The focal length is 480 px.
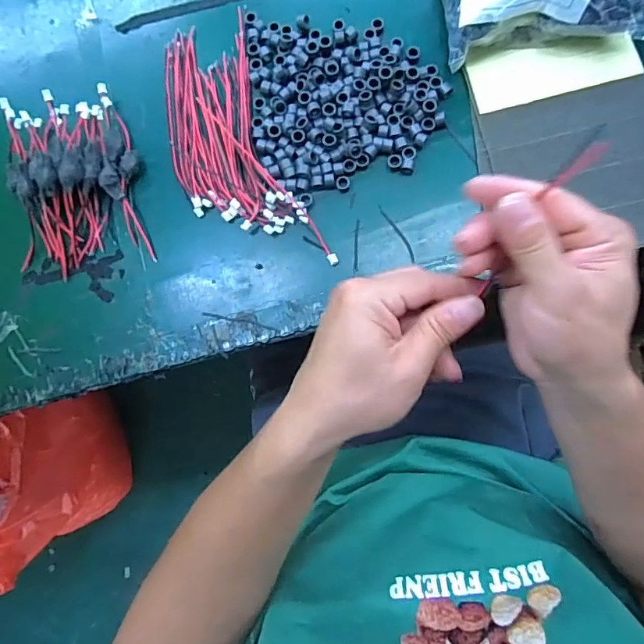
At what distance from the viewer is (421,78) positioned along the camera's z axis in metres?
0.345

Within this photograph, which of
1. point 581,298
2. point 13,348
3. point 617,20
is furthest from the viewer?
point 13,348

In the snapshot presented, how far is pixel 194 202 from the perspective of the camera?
35.5 cm

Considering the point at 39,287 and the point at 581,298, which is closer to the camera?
the point at 581,298

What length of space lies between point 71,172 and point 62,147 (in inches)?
0.71

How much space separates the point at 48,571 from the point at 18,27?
1.066m

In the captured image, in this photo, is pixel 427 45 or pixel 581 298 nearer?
pixel 581 298

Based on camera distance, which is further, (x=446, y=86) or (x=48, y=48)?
(x=48, y=48)

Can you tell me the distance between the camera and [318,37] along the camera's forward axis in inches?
13.73

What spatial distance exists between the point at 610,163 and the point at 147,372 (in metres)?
0.361

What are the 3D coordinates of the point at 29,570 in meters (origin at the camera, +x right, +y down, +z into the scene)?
(-0.604, 0.509, 1.046)

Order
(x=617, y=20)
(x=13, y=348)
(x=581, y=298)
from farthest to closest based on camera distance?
(x=13, y=348)
(x=617, y=20)
(x=581, y=298)

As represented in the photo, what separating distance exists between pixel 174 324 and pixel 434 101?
0.819 ft

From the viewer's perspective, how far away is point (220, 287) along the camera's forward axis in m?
0.356

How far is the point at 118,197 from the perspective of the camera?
35.6cm

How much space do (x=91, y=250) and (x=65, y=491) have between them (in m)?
0.676

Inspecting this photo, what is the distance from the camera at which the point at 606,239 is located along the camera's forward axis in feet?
0.757

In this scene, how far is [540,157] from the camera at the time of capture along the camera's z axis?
13.18 inches

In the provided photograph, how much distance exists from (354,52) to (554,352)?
0.258 meters

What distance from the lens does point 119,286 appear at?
0.363 meters

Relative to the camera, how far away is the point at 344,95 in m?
0.344

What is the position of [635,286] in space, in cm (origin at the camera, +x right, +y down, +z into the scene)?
(15.5, -1.8, 23.5)

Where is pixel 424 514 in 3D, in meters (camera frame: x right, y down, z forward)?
(0.075, 0.139, 0.362)
